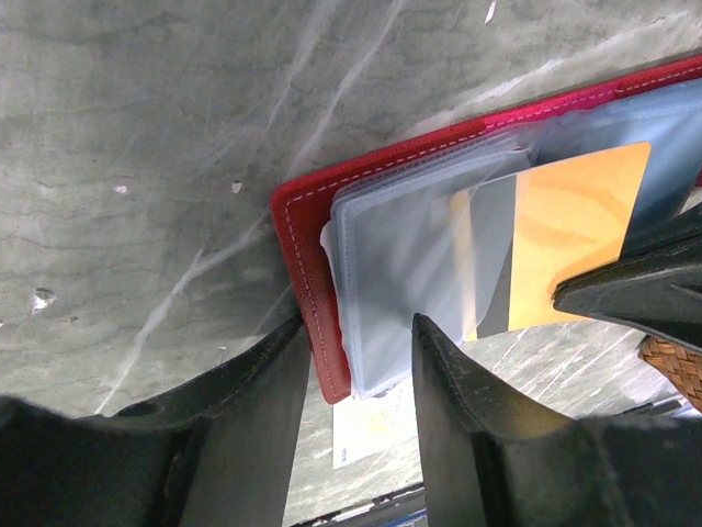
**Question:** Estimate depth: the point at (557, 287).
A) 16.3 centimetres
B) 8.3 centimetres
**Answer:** A) 16.3 centimetres

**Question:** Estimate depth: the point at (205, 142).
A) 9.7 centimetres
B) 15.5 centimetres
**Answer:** A) 9.7 centimetres

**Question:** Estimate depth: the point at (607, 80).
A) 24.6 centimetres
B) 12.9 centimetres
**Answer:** B) 12.9 centimetres

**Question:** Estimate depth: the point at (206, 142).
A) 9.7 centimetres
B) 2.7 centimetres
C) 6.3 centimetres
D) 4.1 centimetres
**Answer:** A) 9.7 centimetres

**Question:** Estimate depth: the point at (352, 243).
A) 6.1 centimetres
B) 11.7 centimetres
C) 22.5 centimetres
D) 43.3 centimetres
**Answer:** B) 11.7 centimetres

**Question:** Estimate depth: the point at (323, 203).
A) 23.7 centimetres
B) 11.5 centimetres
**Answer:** B) 11.5 centimetres

